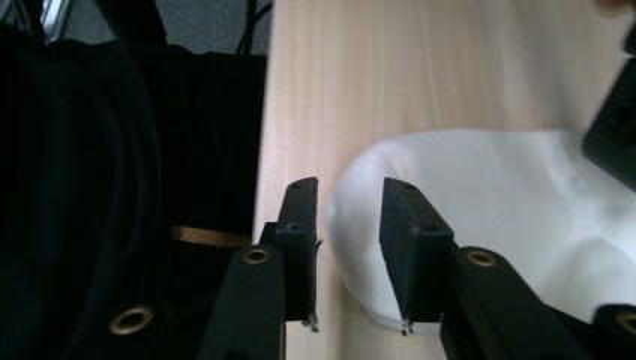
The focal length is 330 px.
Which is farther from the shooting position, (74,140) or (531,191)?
(74,140)

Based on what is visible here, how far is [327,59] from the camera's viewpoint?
16.8cm

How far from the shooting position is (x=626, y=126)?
9.9 cm

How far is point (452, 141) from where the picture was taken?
0.151m

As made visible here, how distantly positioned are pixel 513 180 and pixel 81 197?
22.2 centimetres

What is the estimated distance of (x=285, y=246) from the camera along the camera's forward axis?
0.074 m

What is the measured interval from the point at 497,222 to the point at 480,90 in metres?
0.065

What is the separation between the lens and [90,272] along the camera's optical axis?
0.177m

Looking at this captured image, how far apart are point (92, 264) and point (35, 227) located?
0.108 feet

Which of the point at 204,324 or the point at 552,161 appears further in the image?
the point at 552,161

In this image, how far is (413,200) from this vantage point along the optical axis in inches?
3.28

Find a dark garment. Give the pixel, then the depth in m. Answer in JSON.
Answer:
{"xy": [90, 186], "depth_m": 0.186}

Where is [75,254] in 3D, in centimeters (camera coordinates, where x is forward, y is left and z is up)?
(17.2, 12.8, -4.0)

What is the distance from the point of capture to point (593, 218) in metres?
0.138

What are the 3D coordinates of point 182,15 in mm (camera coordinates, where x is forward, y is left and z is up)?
(1008, 421, 511)

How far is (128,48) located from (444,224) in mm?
302

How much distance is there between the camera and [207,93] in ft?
0.888
